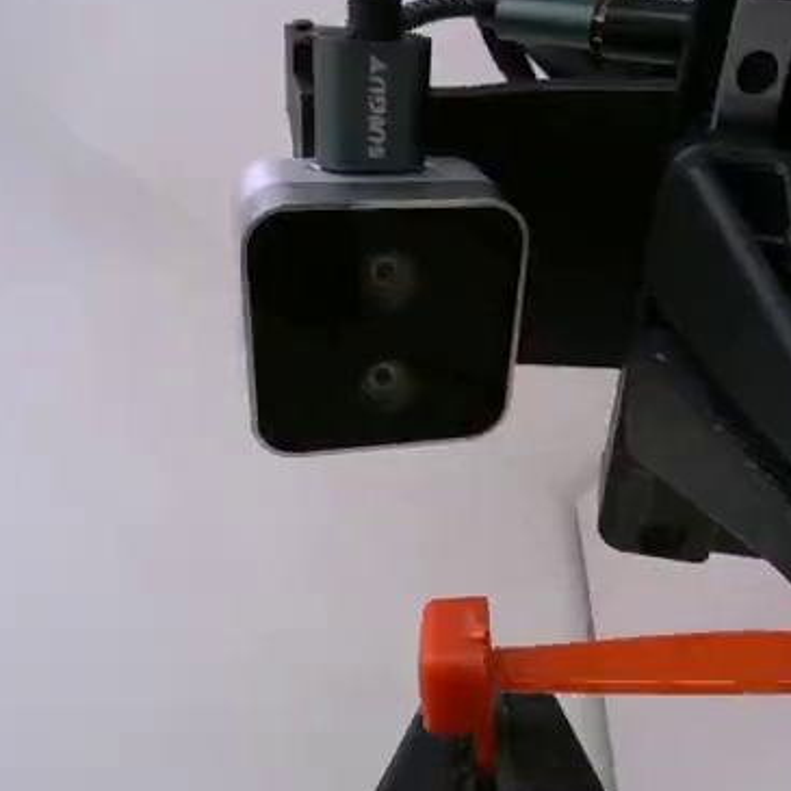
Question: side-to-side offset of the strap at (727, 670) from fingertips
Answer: 2.0 centimeters right

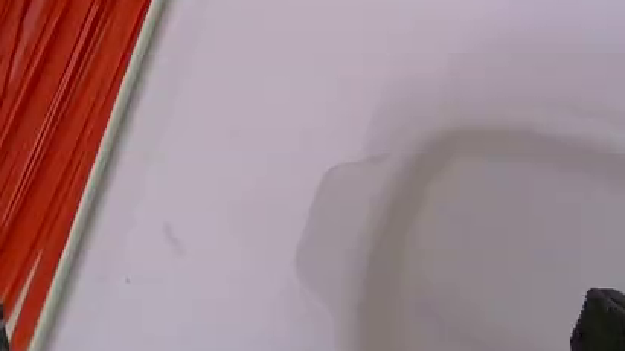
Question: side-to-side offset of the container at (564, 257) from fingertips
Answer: 12.1 centimeters right

